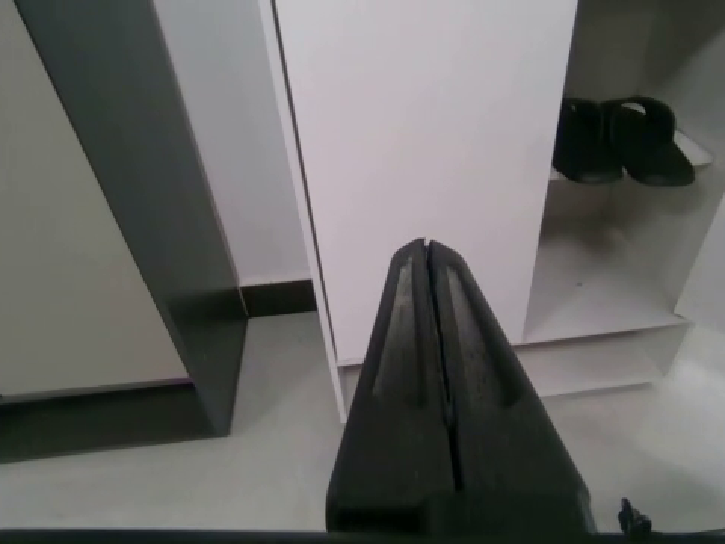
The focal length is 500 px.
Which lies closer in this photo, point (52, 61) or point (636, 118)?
point (52, 61)

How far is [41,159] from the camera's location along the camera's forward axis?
472 mm

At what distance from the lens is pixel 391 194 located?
529mm

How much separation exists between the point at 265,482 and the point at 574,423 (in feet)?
1.591

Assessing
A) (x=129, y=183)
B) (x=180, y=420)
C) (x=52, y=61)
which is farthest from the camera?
(x=180, y=420)

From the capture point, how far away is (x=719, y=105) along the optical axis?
1.931 feet

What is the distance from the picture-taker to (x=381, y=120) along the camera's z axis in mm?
480

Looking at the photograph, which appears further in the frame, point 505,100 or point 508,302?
point 508,302

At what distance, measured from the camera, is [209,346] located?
727mm

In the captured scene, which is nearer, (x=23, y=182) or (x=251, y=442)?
(x=23, y=182)

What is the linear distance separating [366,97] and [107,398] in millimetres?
635

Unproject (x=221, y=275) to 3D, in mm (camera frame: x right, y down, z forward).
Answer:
(-234, 8, 823)

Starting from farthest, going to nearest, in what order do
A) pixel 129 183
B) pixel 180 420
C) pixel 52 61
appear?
1. pixel 180 420
2. pixel 129 183
3. pixel 52 61

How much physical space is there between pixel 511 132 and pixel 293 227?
47.4cm

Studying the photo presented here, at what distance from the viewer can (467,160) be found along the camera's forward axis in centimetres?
51.3

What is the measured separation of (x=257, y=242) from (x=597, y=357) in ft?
2.061

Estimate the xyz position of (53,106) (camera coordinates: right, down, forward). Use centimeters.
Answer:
(-27.3, -14.6, 44.3)

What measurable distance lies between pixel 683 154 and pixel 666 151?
1.9 cm

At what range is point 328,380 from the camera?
84.8 cm

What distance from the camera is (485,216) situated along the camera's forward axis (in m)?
0.555

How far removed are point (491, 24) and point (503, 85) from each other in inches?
2.25

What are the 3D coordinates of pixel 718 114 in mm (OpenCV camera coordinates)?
(451, -201, 592)

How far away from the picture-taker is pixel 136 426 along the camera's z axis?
29.79 inches
